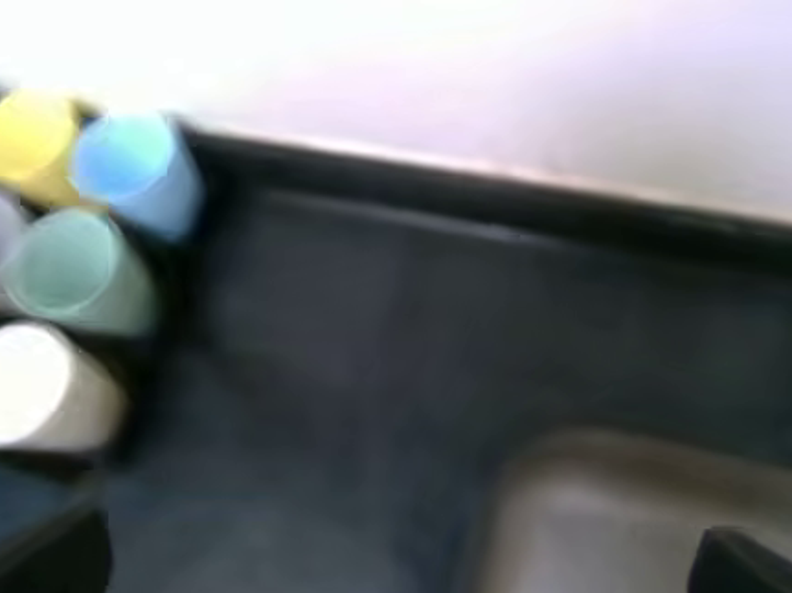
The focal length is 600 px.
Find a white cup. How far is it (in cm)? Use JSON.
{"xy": [37, 397], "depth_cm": 35.9}
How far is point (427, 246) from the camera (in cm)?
46.4
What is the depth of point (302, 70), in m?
0.40
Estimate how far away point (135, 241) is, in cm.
44.1
